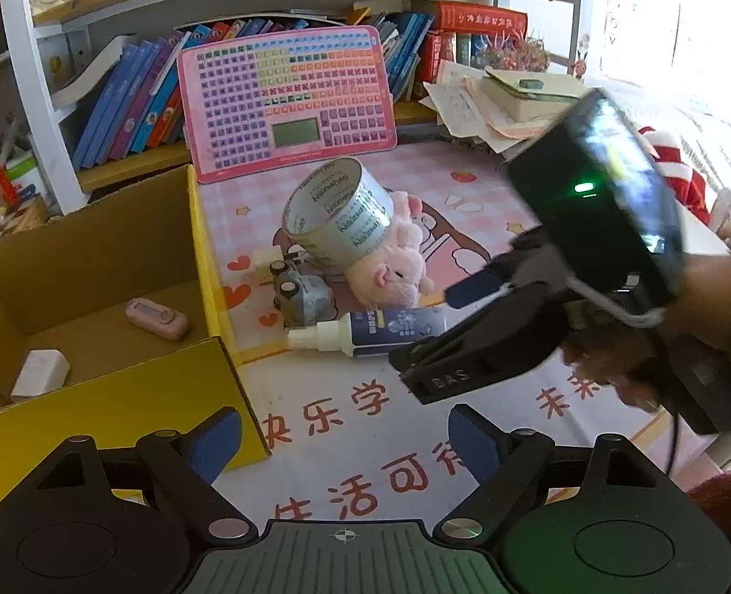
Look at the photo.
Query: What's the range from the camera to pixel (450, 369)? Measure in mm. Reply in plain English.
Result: The depth is 174 millimetres.
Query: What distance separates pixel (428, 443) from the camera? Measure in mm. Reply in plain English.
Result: Roughly 250 millimetres from the viewpoint.
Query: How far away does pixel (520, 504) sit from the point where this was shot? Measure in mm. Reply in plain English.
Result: Somewhere near 67 millimetres.
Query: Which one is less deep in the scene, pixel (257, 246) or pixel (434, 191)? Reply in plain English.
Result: It's pixel (257, 246).
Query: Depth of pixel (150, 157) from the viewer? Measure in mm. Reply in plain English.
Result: Estimated at 549 millimetres.
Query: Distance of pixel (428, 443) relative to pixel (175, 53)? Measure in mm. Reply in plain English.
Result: Best guess: 623 millimetres.
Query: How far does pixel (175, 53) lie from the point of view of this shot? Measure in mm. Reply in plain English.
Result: Its depth is about 480 millimetres.
